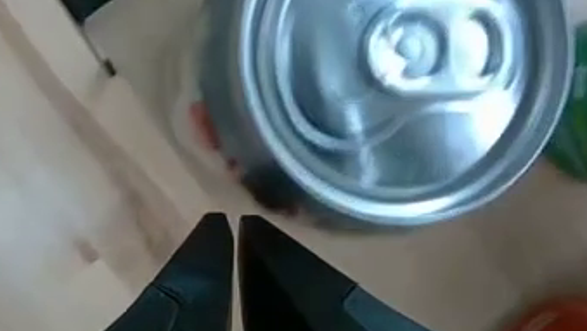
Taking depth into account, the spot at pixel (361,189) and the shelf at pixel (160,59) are 13 centimetres apart.
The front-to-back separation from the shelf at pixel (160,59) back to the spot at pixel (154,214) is 15 centimetres.
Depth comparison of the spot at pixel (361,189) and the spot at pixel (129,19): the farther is the spot at pixel (129,19).
